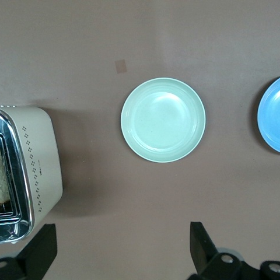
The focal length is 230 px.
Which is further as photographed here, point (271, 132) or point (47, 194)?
point (271, 132)

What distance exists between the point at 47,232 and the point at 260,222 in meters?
0.614

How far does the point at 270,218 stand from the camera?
1.943 ft

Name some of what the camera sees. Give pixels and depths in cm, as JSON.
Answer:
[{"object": "mint plate", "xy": [163, 120], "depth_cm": 54.9}, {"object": "toaster", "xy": [38, 163], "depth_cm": 44.0}]

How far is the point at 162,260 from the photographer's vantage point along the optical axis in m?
0.610

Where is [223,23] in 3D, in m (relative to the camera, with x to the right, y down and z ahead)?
(0.194, -0.272, 0.527)

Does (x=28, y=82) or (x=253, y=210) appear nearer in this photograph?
(x=28, y=82)

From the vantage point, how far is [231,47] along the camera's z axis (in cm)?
53.4

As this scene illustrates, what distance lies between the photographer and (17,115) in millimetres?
409

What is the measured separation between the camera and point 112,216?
59.2cm

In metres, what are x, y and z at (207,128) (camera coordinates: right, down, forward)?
(0.167, -0.030, 0.560)

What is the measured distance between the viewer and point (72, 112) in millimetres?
554

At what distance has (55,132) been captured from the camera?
560mm

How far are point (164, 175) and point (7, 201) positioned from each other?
35.0 cm

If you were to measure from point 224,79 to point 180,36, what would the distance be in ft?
0.479

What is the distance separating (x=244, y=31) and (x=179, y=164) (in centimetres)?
35.0

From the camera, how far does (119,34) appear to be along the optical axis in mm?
530
